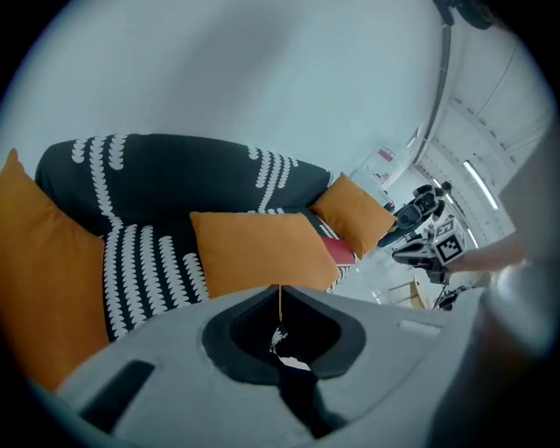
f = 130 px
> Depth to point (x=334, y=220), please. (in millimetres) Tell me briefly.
Estimated at 889 mm.
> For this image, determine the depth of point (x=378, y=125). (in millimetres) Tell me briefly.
Around 835 mm.
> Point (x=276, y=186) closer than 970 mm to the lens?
Yes.
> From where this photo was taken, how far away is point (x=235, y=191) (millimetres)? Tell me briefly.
I'd estimate 538 mm.
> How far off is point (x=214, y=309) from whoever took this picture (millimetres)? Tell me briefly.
About 66 mm.
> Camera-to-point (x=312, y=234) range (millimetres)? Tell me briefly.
That's 588 mm.
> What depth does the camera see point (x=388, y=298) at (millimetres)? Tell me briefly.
It's 1614 mm away.
